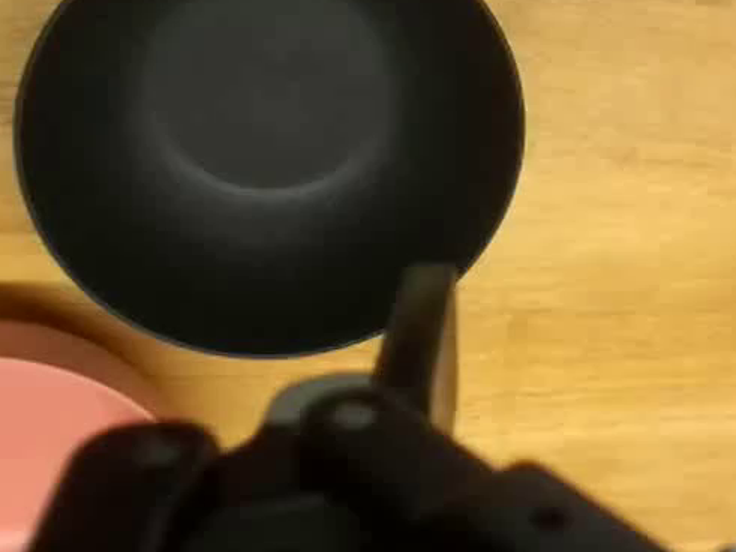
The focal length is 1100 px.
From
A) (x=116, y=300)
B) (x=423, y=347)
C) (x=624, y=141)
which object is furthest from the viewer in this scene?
(x=624, y=141)

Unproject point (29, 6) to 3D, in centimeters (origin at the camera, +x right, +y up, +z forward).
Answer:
(-12.1, 9.8, 41.6)

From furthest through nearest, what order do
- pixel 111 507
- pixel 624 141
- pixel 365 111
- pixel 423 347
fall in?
pixel 624 141, pixel 365 111, pixel 423 347, pixel 111 507

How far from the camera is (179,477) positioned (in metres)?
0.108

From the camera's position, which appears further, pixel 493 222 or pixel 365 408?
pixel 493 222

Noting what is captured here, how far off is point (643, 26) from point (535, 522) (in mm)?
394

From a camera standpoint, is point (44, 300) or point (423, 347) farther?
point (44, 300)

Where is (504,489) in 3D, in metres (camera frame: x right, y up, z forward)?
(0.012, -0.018, 0.096)

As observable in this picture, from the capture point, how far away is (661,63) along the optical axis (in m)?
0.460

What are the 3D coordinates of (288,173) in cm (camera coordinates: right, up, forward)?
(-3.1, 4.2, 45.5)

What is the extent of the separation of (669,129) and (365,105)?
13.9 cm

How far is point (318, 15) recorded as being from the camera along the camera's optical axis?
42.5 centimetres

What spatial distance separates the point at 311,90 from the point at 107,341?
141mm

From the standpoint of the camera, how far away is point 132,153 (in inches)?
17.06

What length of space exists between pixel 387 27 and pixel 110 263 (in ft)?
0.441

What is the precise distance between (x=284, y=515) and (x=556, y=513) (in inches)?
1.33

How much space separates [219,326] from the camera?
0.429 metres

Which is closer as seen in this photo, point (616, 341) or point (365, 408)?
point (365, 408)

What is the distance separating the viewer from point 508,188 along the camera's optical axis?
1.328ft

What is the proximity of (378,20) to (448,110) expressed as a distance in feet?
0.145

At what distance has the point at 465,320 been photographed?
513 mm

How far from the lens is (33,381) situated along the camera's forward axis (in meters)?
0.492

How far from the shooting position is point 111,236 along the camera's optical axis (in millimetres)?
419
